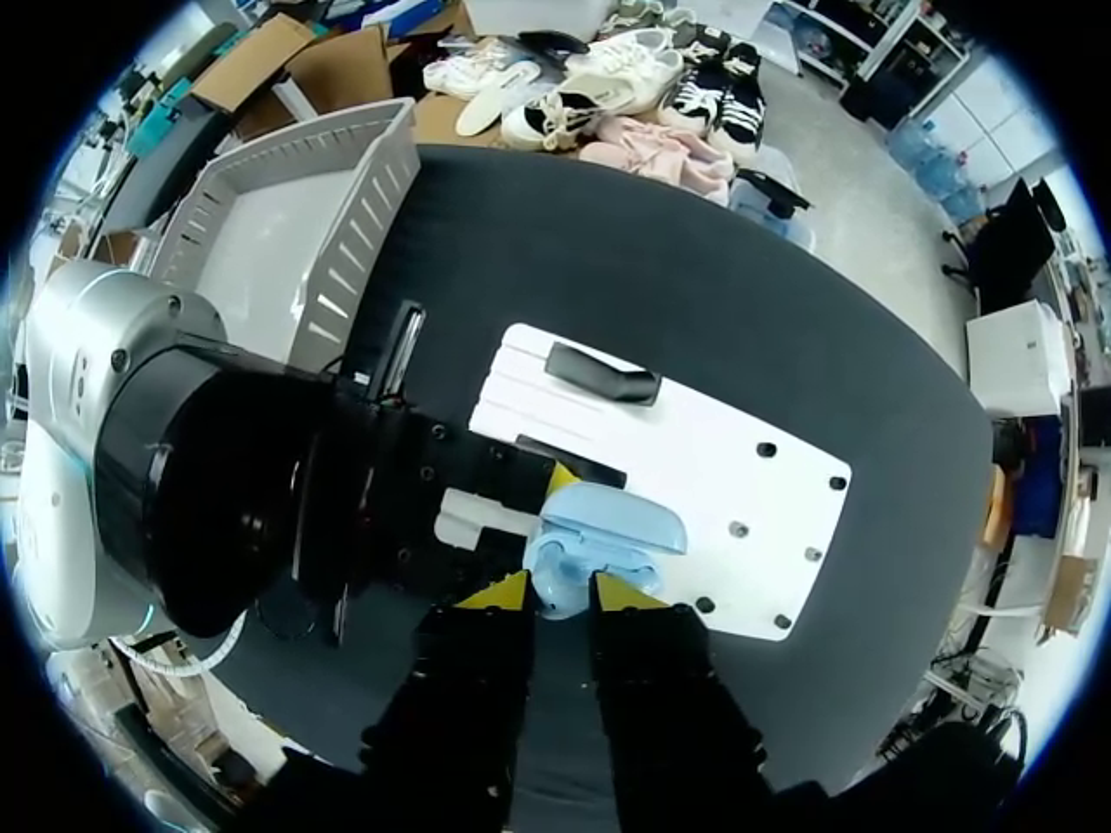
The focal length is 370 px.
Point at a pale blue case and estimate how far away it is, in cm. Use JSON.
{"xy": [582, 552], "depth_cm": 11.0}
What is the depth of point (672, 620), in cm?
8.2
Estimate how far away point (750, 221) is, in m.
0.253
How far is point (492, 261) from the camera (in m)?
0.252
